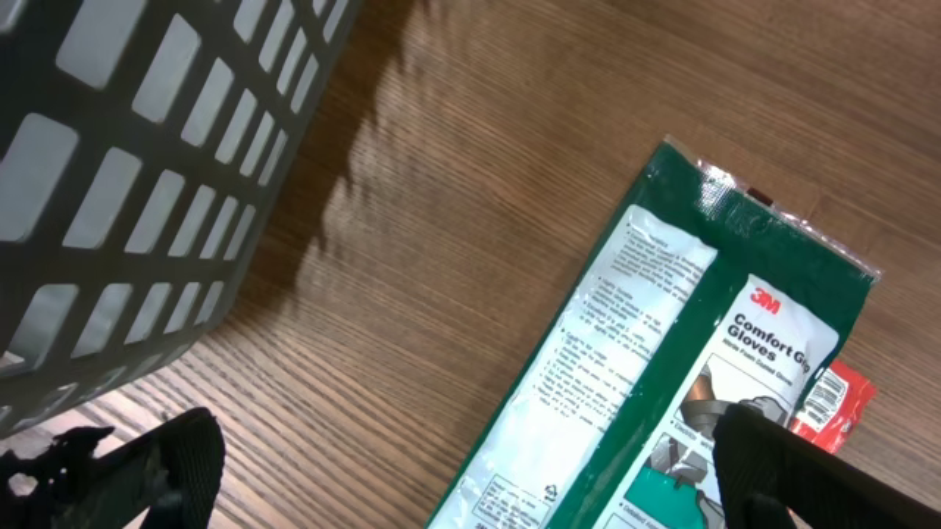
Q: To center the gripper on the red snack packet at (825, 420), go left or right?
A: right
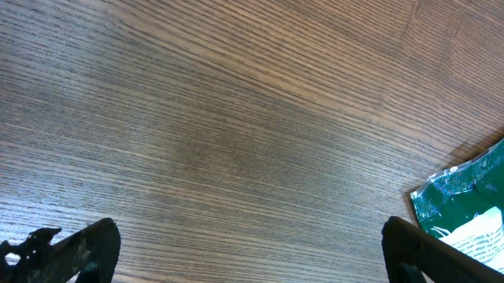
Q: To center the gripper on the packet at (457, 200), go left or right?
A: right
